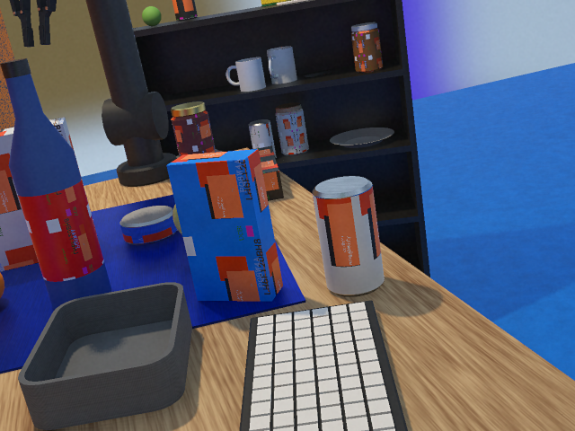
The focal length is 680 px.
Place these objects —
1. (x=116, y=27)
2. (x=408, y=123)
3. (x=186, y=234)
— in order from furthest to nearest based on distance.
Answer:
(x=408, y=123), (x=116, y=27), (x=186, y=234)

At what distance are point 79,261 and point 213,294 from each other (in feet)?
0.564

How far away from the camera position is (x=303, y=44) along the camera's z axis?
2135mm

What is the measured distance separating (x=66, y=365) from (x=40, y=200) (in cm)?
20.3

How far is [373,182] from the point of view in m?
2.273

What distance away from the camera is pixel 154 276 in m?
0.900

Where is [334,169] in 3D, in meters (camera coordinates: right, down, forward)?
(0.156, -0.153, 2.266)

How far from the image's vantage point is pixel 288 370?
606 millimetres

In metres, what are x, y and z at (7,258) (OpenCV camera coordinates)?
(-0.414, 0.063, 1.008)

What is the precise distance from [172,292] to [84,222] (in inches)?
6.36

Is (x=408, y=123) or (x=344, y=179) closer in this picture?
(x=344, y=179)

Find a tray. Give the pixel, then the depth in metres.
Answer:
(109, 345), 0.730 metres

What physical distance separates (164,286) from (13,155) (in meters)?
0.237

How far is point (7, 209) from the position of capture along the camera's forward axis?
3.242 feet

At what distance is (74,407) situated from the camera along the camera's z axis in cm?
59.7

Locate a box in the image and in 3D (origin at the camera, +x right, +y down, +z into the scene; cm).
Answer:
(270,173), at (-2.7, -6.8, 111.9)

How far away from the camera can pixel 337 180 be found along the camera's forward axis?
762mm

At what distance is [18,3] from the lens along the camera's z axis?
40.00 inches

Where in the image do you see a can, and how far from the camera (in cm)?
[349,235], 72.8 cm

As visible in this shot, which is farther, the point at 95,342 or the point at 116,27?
the point at 116,27
